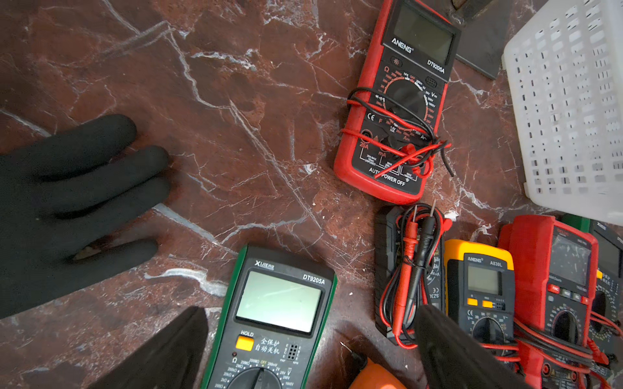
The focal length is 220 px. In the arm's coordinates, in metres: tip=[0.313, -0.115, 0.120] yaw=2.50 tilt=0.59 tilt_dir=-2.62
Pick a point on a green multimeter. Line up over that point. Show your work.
Green multimeter: pixel (282, 287)
Going straight down, the gripper lands at: (283, 268)
Offset right in the image: about -0.001 m
Offset up in the image: about -0.014 m
Image right, in the arm's axes = (cos(yaw), sin(yaw)) = (cos(2.50), sin(2.50)) = (-0.801, 0.598)
Image up, in the arm's axes = (-sin(yaw), cos(yaw)) = (-0.598, -0.801)
Move = offset right * image right + offset up * image up = -0.001 * (-0.801, 0.598) + (-0.014) * (-0.598, -0.801) = (0.009, 0.011) m
Goal = tip + move = (0.313, -0.115) + (0.009, 0.011) = (0.322, -0.104) m
Distance to move = sqrt(0.009^2 + 0.011^2) = 0.014 m
Already lined up (within 0.02 m)? 0.014 < 0.02, so yes
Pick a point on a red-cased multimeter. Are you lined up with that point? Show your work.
Red-cased multimeter: pixel (552, 252)
Going straight down, the gripper lands at: (283, 268)
Offset right in the image: about 0.270 m
Offset up in the image: about 0.002 m
Image right, in the arm's axes = (cos(yaw), sin(yaw)) = (cos(2.50), sin(2.50)) = (-0.801, 0.598)
Image up, in the arm's axes = (-sin(yaw), cos(yaw)) = (-0.598, -0.801)
Move = offset right * image right + offset up * image up = 0.270 * (-0.801, 0.598) + 0.002 * (-0.598, -0.801) = (-0.217, 0.160) m
Goal = tip + move = (0.313, -0.115) + (-0.217, 0.160) = (0.096, 0.045) m
Distance to move = sqrt((-0.217)^2 + 0.160^2) = 0.270 m
Lined up (within 0.02 m)? 0.270 >= 0.02, so no
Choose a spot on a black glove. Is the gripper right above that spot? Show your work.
Black glove: pixel (70, 196)
Going straight down, the gripper lands at: (283, 268)
Offset right in the image: about -0.144 m
Offset up in the image: about 0.054 m
Image right, in the arm's axes = (cos(yaw), sin(yaw)) = (cos(2.50), sin(2.50)) = (-0.801, 0.598)
Image up, in the arm's axes = (-sin(yaw), cos(yaw)) = (-0.598, -0.801)
Move = offset right * image right + offset up * image up = -0.144 * (-0.801, 0.598) + 0.054 * (-0.598, -0.801) = (0.083, -0.129) m
Goal = tip + move = (0.313, -0.115) + (0.083, -0.129) = (0.396, -0.244) m
Distance to move = sqrt(0.083^2 + (-0.129)^2) = 0.153 m
Lined up (within 0.02 m)? 0.153 >= 0.02, so no
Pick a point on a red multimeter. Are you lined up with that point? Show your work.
Red multimeter: pixel (390, 145)
Going straight down, the gripper lands at: (283, 268)
Offset right in the image: about 0.085 m
Offset up in the image: about 0.093 m
Image right, in the arm's axes = (cos(yaw), sin(yaw)) = (cos(2.50), sin(2.50)) = (-0.801, 0.598)
Image up, in the arm's axes = (-sin(yaw), cos(yaw)) = (-0.598, -0.801)
Move = offset right * image right + offset up * image up = 0.085 * (-0.801, 0.598) + 0.093 * (-0.598, -0.801) = (-0.124, -0.024) m
Goal = tip + move = (0.313, -0.115) + (-0.124, -0.024) = (0.189, -0.139) m
Distance to move = sqrt((-0.124)^2 + (-0.024)^2) = 0.126 m
Lined up (within 0.02 m)? 0.126 >= 0.02, so no
